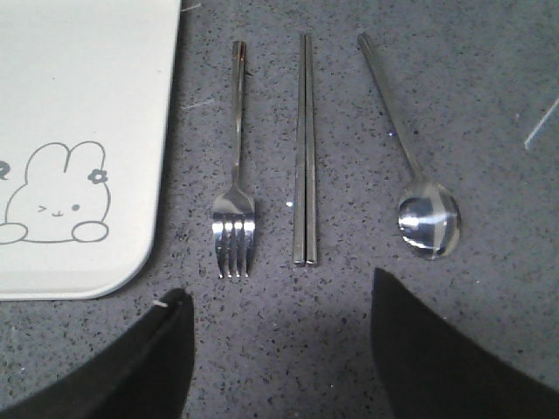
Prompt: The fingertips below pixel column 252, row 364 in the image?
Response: no

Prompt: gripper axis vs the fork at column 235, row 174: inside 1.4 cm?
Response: no

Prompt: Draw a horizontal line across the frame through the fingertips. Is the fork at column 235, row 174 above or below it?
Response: above

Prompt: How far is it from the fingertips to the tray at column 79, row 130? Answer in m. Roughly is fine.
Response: roughly 0.23 m

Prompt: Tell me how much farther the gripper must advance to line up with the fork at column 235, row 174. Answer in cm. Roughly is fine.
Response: roughly 16 cm

